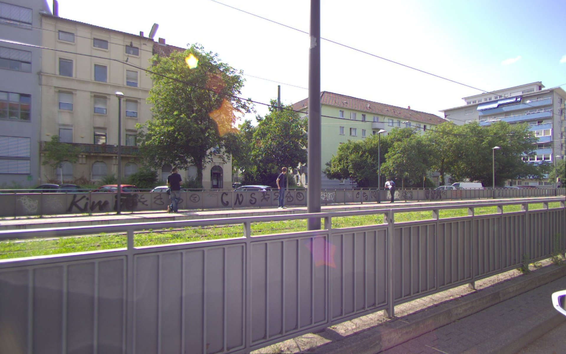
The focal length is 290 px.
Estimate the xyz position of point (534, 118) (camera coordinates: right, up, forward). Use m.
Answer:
(59.47, 13.95, 69.29)

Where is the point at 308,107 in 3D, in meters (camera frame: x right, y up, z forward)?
(0.19, 0.57, 2.38)

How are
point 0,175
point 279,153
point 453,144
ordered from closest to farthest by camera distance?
point 279,153, point 0,175, point 453,144

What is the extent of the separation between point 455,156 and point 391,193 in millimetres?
31031

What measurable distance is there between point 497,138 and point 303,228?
176ft

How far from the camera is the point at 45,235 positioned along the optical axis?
821cm

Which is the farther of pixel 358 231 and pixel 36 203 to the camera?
pixel 36 203

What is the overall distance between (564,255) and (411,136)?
36.4 m

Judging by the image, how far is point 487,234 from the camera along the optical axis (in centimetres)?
364

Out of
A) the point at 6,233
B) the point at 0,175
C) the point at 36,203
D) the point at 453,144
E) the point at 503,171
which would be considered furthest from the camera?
the point at 503,171

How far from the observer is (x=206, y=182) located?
38.9 metres

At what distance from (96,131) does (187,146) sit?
15824 millimetres

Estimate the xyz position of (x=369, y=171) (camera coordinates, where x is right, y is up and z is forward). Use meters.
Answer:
(10.75, 0.94, 36.88)

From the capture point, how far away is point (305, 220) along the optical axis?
10863 millimetres

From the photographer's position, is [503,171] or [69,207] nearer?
[69,207]

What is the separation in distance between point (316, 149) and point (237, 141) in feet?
73.2

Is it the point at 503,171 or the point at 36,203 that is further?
the point at 503,171

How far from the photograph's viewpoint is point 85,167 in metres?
31.7

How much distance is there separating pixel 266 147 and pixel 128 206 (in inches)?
586

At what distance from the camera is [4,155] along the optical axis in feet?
93.4

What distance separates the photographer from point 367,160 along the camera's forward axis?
3715cm

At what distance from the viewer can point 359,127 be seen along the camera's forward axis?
53.5 metres

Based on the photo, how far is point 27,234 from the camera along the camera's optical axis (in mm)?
8184
